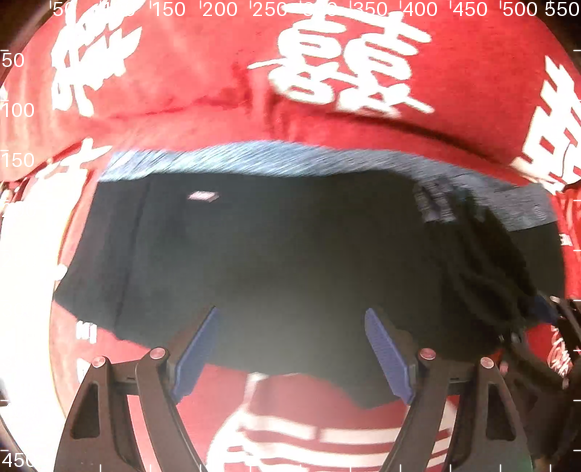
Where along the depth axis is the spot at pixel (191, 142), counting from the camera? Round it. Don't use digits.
twenty-three centimetres
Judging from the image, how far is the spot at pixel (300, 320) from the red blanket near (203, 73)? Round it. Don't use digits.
twenty-four centimetres
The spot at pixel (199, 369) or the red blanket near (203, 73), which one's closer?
the spot at pixel (199, 369)
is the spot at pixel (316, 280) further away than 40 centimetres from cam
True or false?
false
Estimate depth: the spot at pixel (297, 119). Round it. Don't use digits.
twenty-three centimetres
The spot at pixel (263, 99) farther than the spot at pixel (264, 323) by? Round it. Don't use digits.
four centimetres
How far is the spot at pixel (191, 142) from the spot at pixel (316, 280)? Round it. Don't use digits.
twenty-one centimetres
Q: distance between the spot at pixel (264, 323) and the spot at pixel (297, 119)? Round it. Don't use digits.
twenty-two centimetres
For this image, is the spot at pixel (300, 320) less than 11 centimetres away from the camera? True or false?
false
